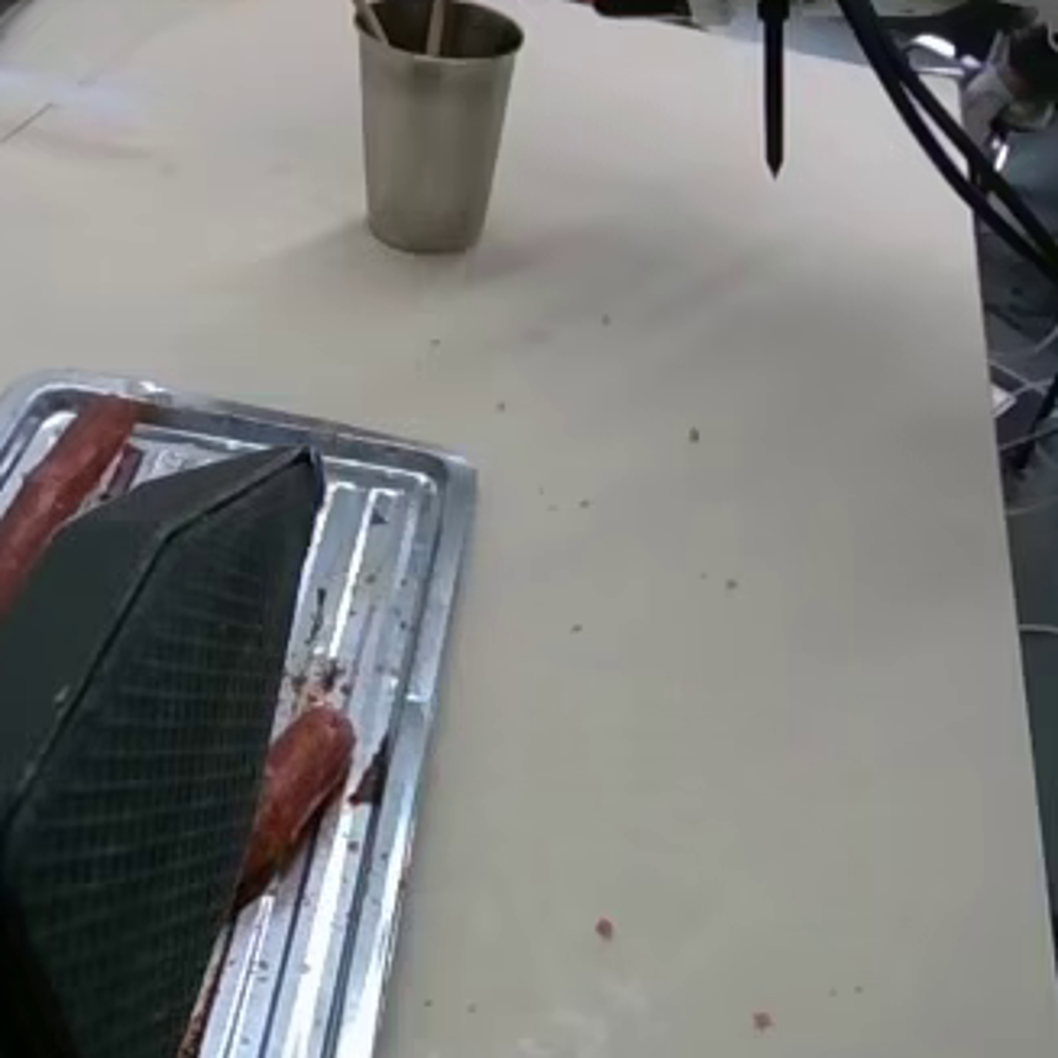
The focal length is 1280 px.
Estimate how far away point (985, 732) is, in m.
0.338
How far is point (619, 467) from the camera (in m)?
0.400
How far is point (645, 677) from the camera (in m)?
0.332
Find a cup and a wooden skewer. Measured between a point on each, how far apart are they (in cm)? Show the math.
Cup: pixel (431, 108), depth: about 45.7 cm
Wooden skewer: pixel (373, 21), depth: about 46.0 cm
Gap in the image plane: about 3.9 cm
Depth gap = 46.0 - 45.7 = 0.3 cm
Distance = sqrt(gap in the image plane^2 + depth gap^2) = sqrt(3.9^2 + 0.3^2) = 3.9 cm
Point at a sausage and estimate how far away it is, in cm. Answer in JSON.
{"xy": [72, 467], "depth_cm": 34.6}
